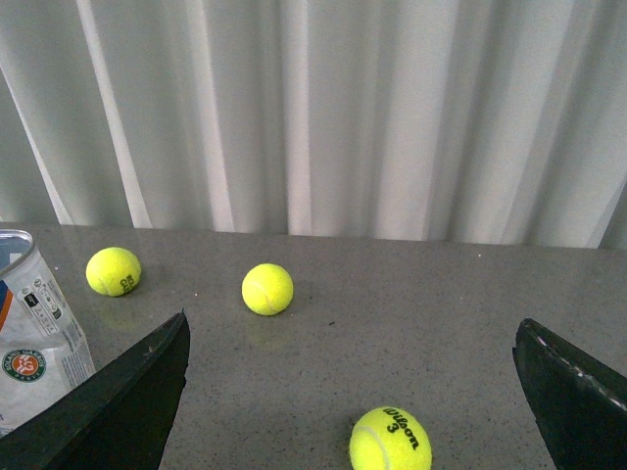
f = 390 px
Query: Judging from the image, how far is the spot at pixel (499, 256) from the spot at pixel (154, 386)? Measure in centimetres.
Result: 68.4 centimetres
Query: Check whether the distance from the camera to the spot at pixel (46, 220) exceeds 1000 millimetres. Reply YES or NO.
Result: NO
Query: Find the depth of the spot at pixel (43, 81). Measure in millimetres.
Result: 608 millimetres
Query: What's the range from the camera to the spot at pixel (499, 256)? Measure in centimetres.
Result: 66.7 centimetres
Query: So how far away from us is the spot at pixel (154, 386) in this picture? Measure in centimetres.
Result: 8.1 centimetres
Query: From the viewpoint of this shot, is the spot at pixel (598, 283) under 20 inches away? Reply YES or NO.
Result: NO
